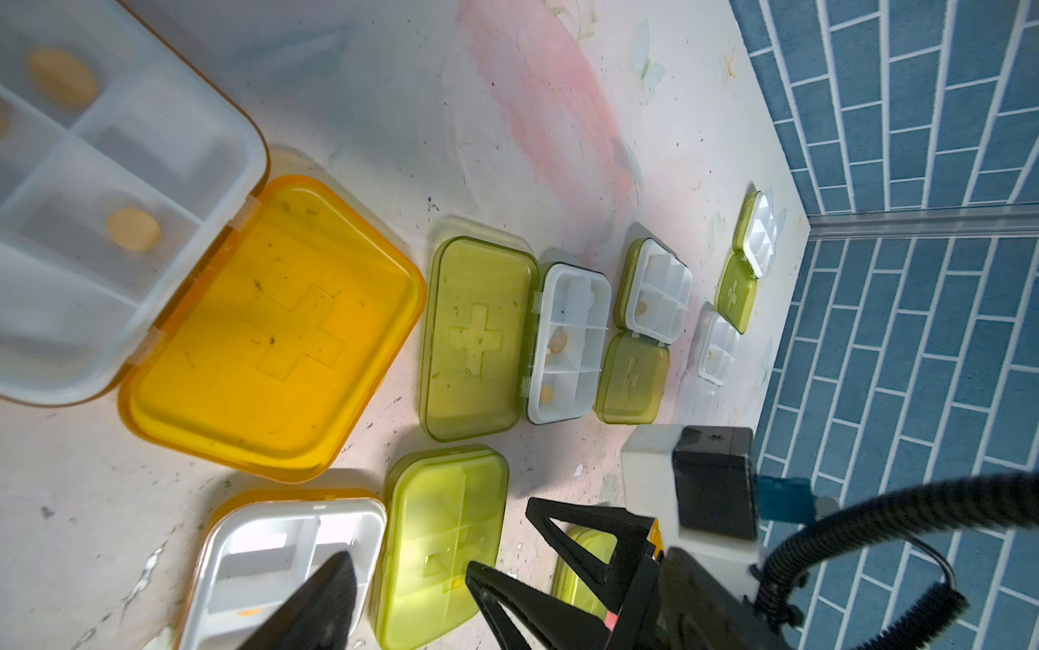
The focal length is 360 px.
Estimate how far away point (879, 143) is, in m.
0.478
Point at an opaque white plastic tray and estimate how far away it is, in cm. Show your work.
Location: (575, 294)
Opposite edges: (560, 419), (580, 268)
Apparent size = sqrt((580 - 560)^2 + (419 - 268)^2) = 152 px
Physical size ≈ 9.3 cm
Distance from the camera = focal length * physical size / apparent size = 360 * 9.3 / 152 = 22.0 cm
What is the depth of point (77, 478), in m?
0.113
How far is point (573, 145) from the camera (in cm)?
22.7
